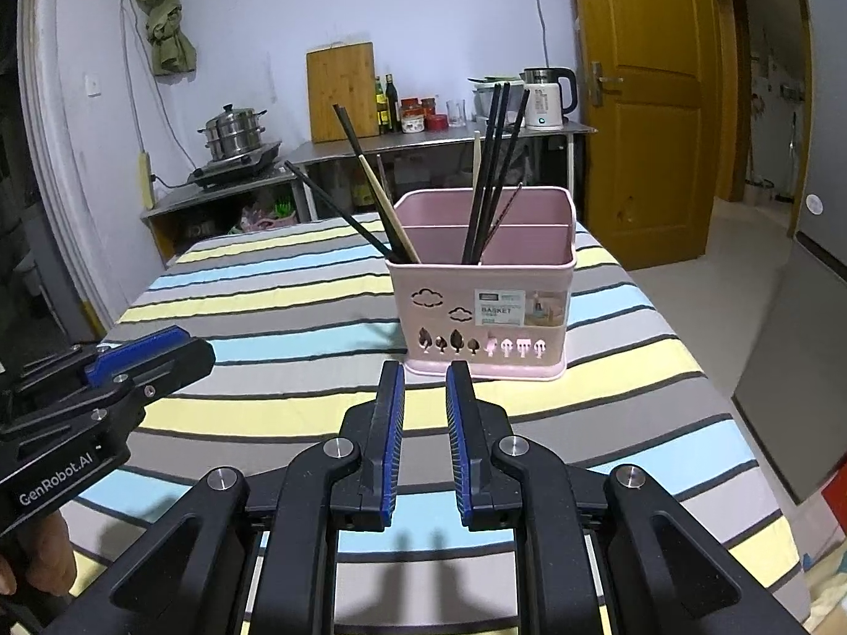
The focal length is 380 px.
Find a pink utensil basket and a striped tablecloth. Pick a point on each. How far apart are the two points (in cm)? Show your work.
Pink utensil basket: at (486, 308), depth ≈ 28.7 cm
Striped tablecloth: at (276, 295), depth ≈ 48.7 cm
Difference in the image plane ≈ 24.5 cm
Depth difference = 48.7 - 28.7 = 20.0 cm
Straight-line distance = √(difference in the image plane² + depth difference²) = √(24.5² + 20.0²) = 31.6 cm
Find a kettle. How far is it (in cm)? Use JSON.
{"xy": [548, 101], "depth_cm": 119.9}
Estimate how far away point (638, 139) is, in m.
1.366
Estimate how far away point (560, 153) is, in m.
1.558
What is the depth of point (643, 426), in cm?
23.9
